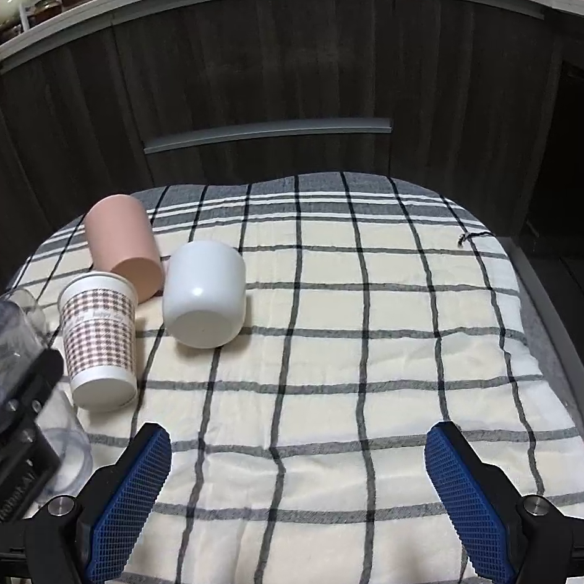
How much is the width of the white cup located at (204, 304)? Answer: 6.3 centimeters
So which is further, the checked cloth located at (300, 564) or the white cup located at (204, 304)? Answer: the white cup
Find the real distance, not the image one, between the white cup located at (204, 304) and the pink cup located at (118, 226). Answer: 15.0 centimeters
